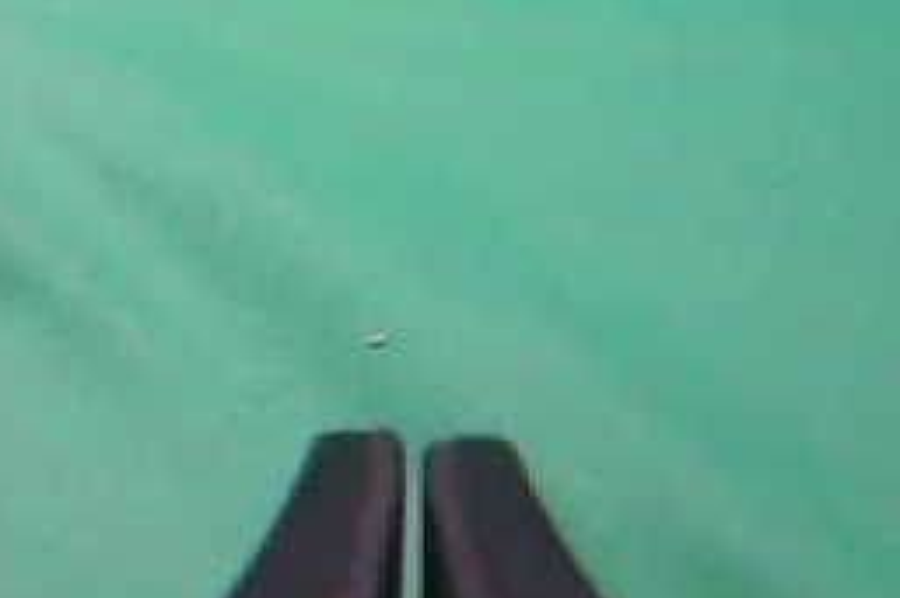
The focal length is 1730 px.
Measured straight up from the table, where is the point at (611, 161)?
It's 0.0 cm up.
